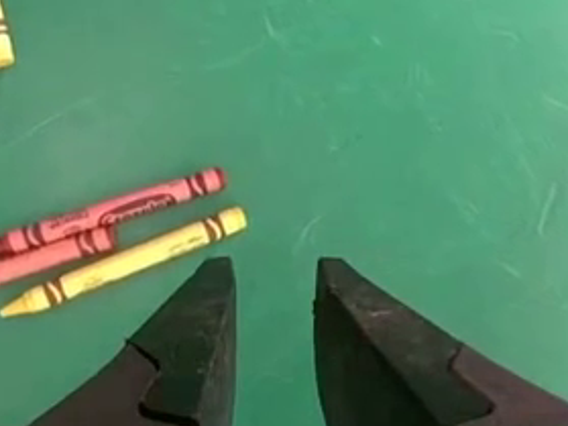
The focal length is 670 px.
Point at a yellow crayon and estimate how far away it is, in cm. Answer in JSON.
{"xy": [212, 229], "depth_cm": 23.9}
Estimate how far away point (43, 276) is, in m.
0.235
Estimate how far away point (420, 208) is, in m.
0.252
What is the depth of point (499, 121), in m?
0.260
